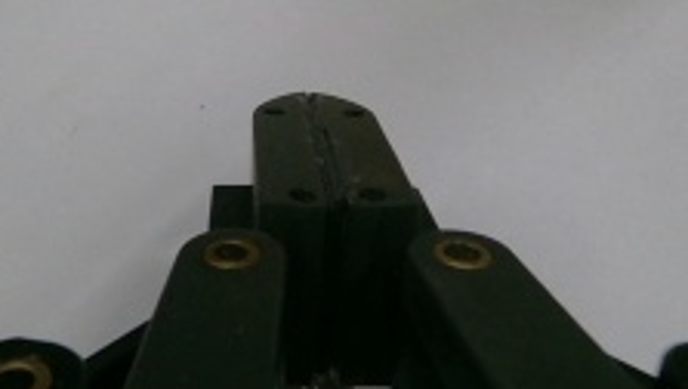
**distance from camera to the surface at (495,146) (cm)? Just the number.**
15.3

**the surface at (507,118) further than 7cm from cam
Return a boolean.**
True

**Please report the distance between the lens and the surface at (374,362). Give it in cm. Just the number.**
8.7

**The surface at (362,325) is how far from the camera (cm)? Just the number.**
8.5

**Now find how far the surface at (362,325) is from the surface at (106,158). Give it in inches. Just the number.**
3.5

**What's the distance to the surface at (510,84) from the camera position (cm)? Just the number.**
16.1

